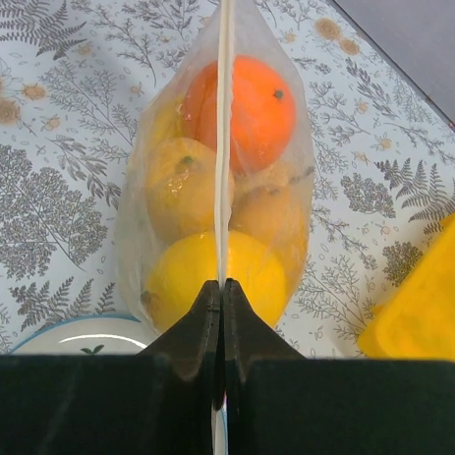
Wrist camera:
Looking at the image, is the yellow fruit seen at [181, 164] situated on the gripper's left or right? Left.
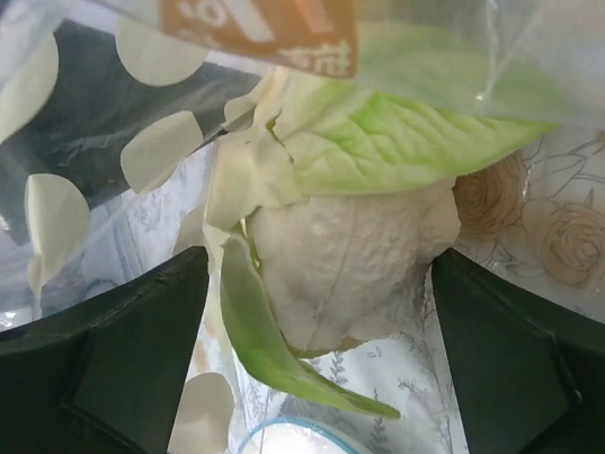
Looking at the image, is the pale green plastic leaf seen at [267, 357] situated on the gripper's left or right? Left.
